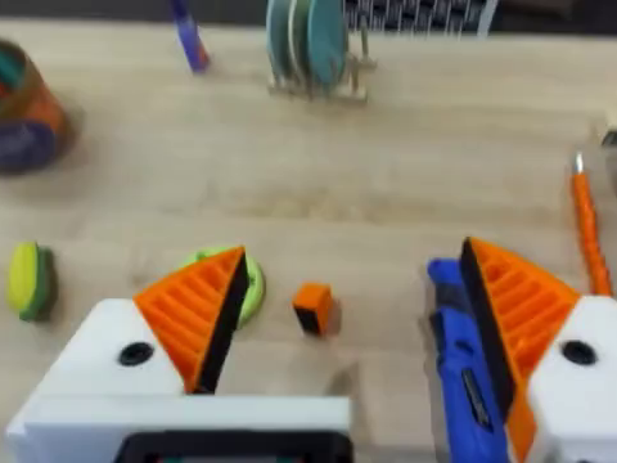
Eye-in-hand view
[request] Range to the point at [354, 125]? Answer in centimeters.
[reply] About 57.4 cm.
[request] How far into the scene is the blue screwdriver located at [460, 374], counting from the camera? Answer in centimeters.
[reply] 38.1 cm from the camera.
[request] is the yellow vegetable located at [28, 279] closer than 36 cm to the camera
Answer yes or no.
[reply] no
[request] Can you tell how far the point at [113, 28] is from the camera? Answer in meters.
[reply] Depth: 0.713 m.
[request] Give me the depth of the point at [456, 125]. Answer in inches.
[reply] It's about 22.0 in away.
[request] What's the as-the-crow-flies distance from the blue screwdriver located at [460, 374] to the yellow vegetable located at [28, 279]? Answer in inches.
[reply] ~16.5 in
